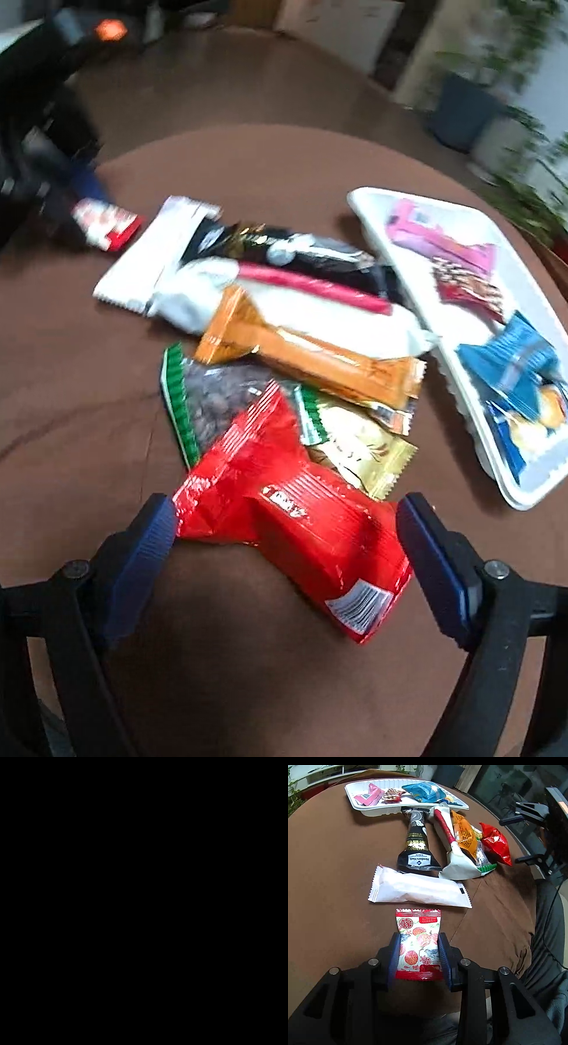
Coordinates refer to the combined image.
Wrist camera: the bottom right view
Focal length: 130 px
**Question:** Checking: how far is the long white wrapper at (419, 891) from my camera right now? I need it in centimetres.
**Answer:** It's roughly 14.6 centimetres from the lens.

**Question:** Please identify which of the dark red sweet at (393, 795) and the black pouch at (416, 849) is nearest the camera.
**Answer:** That's the black pouch.

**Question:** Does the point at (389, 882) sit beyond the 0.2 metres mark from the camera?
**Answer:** No.

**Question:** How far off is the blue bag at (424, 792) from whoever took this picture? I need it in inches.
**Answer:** Somewhere near 8.9 inches.

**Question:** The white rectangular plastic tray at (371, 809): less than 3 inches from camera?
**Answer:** No.

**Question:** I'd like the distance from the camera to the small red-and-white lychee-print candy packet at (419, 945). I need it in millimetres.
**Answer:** 121 millimetres from the camera.

